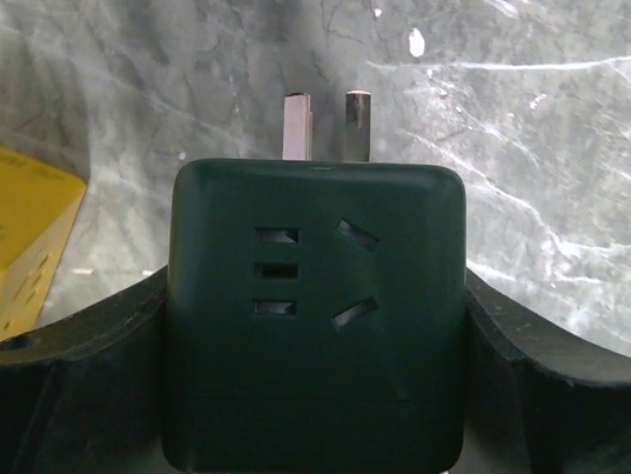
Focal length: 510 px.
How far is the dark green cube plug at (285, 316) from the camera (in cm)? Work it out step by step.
Physical span ≈ 5.5 cm
Edges: (165, 314), (464, 320)
Span in the image = √((464 - 165)² + (320 - 314)²) = 299 px
Depth = focal length · physical span / span in the image = 510 · 5.5 / 299 = 9.4 cm
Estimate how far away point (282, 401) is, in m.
0.09
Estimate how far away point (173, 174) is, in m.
0.16
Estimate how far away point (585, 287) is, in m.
0.20
